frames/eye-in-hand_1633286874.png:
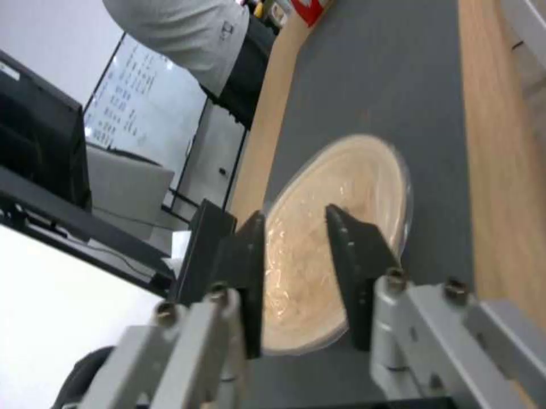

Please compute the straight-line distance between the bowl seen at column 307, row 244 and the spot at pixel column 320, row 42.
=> It comes to 441 millimetres.
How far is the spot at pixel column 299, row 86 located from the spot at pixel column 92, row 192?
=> Close to 1417 millimetres.
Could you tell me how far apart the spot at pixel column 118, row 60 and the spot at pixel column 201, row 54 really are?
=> ~1790 millimetres
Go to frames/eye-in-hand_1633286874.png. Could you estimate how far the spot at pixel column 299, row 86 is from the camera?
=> Close to 628 millimetres.
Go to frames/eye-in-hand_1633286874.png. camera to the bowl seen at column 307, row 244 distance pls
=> That's 290 millimetres.
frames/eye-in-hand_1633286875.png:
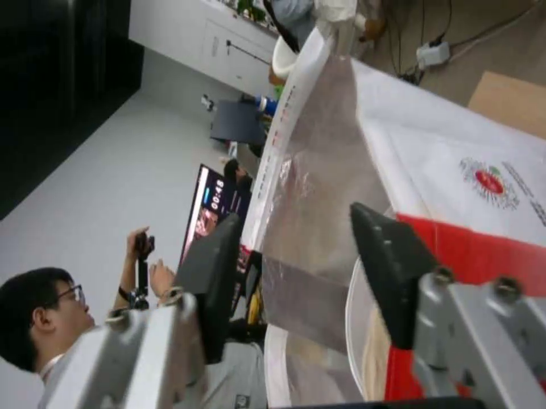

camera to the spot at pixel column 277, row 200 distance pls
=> Depth: 384 millimetres.
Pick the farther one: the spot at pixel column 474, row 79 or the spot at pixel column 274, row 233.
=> Probably the spot at pixel column 474, row 79.
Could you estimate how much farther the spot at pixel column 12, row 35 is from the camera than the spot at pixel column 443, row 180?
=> About 3109 millimetres.
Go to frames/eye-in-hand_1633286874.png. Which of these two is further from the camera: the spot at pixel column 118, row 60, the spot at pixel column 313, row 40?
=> That would be the spot at pixel column 118, row 60.
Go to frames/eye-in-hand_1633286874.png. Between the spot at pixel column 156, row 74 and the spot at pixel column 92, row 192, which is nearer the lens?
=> the spot at pixel column 92, row 192
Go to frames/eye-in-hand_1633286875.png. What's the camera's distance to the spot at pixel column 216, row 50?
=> It's 4663 millimetres away.
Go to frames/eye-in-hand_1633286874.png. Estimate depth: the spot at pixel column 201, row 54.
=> Roughly 1238 millimetres.
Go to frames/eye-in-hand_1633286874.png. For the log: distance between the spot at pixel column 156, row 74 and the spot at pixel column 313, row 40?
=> Straight line: 2515 millimetres.
